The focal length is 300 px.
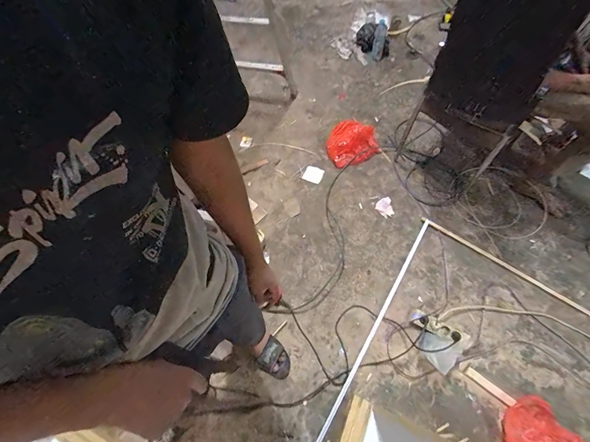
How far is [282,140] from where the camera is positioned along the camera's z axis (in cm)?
171.6

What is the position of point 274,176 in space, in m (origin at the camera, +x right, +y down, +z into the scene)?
(-0.108, -0.238, 1.575)

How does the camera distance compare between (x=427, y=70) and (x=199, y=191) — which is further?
(x=427, y=70)

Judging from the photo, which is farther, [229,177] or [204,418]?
[204,418]

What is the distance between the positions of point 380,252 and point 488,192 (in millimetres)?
635

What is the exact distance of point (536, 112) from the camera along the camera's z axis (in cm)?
119.1

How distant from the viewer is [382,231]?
4.570 ft

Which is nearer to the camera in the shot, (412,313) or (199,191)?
(199,191)

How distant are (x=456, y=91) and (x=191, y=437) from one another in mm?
1638

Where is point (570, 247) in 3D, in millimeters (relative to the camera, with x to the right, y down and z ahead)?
(1265, 121, 1360)

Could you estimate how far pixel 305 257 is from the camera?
1364mm

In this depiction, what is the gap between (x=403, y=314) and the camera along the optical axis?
1215 mm

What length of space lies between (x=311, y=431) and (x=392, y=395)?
318 mm

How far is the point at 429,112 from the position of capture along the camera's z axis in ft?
4.141

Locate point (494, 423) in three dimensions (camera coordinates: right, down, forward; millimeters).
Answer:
(700, 711, 1041)

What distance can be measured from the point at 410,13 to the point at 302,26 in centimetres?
72.0

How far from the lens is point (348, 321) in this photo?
1225 mm

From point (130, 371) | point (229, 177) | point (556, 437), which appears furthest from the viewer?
point (556, 437)

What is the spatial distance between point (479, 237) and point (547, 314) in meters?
0.385

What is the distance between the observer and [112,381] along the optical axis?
34.0 cm

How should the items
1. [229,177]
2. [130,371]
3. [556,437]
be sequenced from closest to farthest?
[130,371], [229,177], [556,437]

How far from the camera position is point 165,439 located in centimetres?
105.2

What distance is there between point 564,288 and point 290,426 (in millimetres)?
1267
